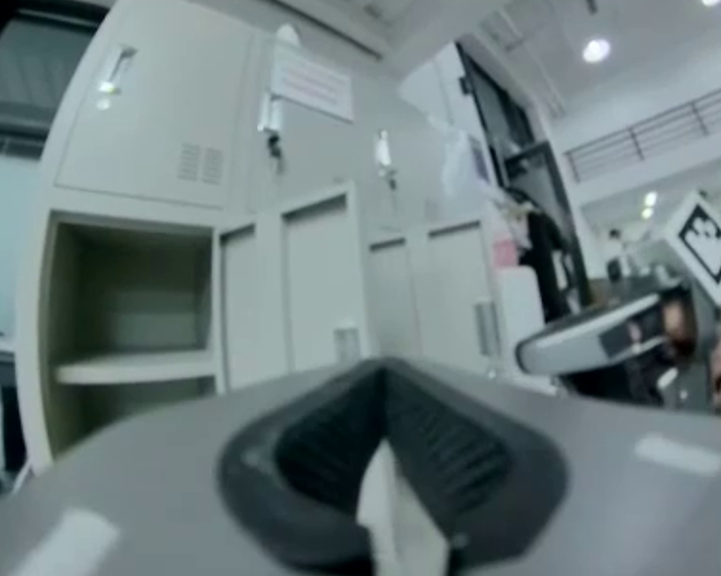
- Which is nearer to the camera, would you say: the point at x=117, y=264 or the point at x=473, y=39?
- the point at x=117, y=264
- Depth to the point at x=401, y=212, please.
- 675mm
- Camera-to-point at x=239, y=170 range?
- 436mm
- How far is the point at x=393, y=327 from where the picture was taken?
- 581mm
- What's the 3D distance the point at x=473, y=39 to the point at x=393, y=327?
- 4495mm
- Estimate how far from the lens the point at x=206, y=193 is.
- 403mm
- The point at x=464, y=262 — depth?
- 493mm
